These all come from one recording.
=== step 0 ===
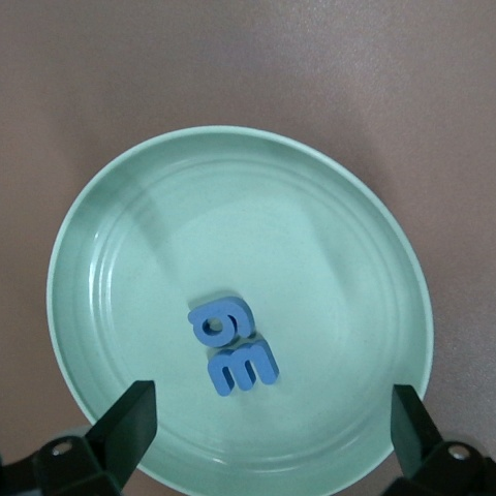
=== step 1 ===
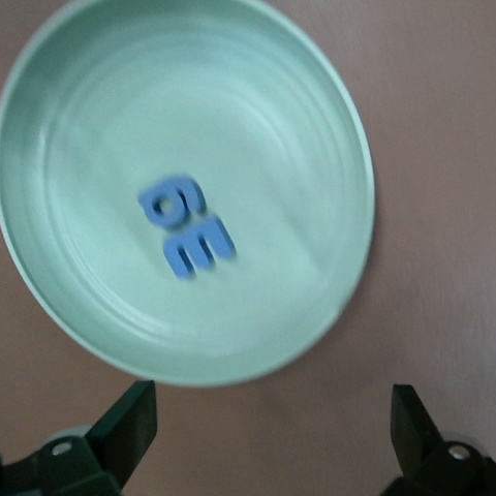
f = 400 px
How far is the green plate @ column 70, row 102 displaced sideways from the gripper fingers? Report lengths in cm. 11.2 left
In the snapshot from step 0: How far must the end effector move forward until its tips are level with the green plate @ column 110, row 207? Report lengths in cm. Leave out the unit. 5.1
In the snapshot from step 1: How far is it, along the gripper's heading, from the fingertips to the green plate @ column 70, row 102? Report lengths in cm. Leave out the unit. 6.0
